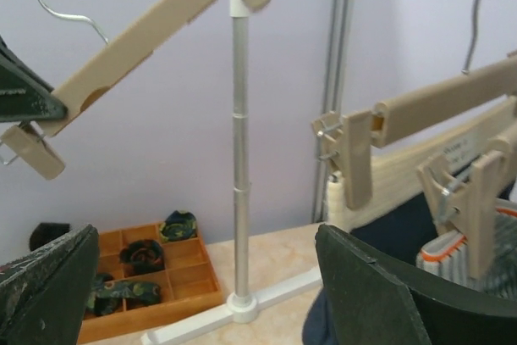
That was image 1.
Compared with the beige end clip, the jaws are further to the right in the image.
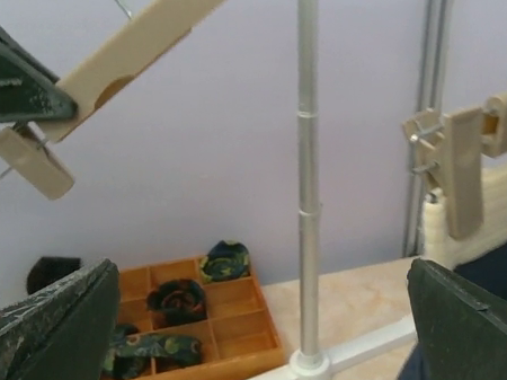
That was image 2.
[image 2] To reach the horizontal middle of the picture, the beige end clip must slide right.
